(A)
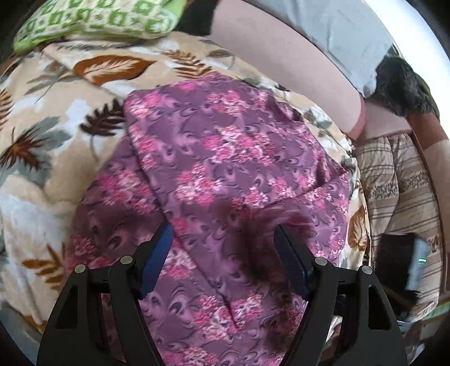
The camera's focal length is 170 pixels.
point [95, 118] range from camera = 18.7 cm
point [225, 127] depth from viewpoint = 24.8 cm
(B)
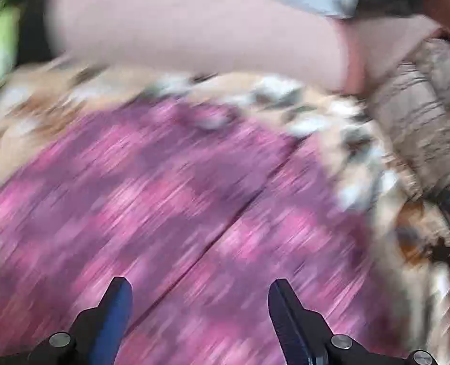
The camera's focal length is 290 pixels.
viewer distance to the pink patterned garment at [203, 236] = 30.9 cm
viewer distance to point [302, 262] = 31.5 cm
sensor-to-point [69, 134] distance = 30.4 cm
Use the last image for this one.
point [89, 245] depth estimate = 25.8 cm
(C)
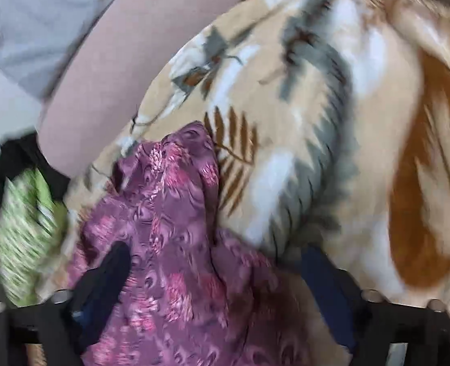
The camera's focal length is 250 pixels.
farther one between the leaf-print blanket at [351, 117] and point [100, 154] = point [100, 154]
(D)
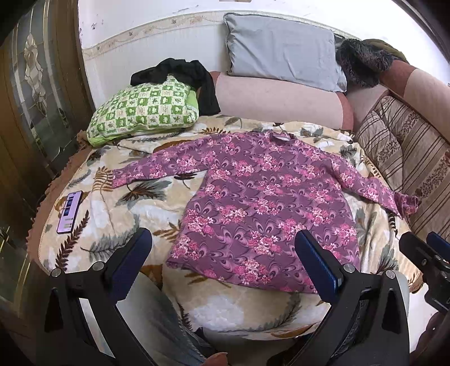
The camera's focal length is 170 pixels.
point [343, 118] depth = 65.6 cm
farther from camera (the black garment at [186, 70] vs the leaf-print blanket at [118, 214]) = the black garment
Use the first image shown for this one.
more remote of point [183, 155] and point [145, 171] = point [183, 155]
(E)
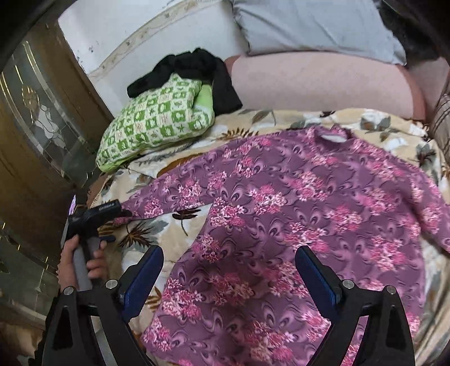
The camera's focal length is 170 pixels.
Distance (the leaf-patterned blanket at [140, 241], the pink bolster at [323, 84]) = 63.8 cm
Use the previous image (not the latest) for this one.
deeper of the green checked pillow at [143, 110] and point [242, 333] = the green checked pillow at [143, 110]
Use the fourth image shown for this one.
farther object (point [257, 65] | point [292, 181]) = point [257, 65]
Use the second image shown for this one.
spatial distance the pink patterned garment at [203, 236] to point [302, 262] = 11.7 cm
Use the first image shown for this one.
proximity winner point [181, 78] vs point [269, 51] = point [181, 78]
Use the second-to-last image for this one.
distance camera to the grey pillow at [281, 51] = 61.4 cm
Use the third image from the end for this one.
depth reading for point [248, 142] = 26.0 cm
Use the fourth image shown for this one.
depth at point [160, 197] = 43.8 cm
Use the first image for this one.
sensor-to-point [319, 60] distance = 39.5 cm
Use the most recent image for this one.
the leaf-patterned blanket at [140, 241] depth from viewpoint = 34.9 cm
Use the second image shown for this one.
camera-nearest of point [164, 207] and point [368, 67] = point [164, 207]
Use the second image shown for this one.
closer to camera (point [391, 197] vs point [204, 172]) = point [204, 172]
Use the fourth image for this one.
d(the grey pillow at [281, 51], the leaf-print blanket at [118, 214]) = 93.4 cm
